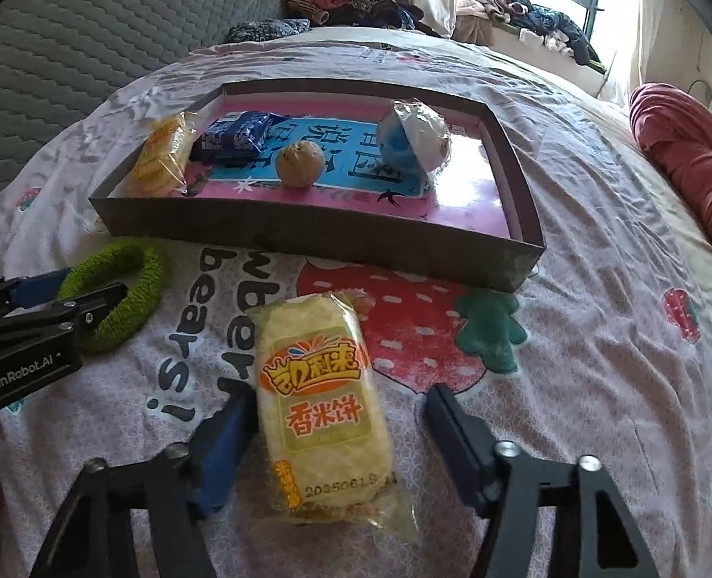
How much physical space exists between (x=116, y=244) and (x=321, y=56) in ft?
1.69

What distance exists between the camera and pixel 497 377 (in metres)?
0.12

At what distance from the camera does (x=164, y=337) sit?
5.11 inches

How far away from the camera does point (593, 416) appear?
0.11 metres

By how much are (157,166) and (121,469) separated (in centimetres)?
19.8

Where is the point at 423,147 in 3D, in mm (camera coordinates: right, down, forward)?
(42, -88, 175)

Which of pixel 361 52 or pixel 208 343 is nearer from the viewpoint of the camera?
pixel 208 343

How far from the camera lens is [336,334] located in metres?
0.11

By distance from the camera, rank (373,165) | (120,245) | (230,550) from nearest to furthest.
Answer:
1. (230,550)
2. (120,245)
3. (373,165)

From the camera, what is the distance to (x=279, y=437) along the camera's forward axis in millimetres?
81

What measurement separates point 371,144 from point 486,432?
23.1 cm

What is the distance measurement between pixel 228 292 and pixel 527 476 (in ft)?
0.50

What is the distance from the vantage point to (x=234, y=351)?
0.422ft

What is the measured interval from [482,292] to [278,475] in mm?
132

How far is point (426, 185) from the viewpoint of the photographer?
20.7cm

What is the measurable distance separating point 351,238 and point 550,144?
30.9cm

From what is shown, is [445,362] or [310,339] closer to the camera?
[310,339]

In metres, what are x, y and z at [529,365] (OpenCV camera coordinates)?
(0.084, 0.035, 0.127)

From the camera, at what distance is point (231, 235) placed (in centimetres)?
16.6

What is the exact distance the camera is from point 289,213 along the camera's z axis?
148mm

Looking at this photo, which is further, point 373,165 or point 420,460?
point 373,165

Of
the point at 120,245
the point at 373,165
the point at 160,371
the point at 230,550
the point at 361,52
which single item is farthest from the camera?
the point at 361,52

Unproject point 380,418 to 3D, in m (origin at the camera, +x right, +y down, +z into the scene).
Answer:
(0.007, 0.038, 0.085)
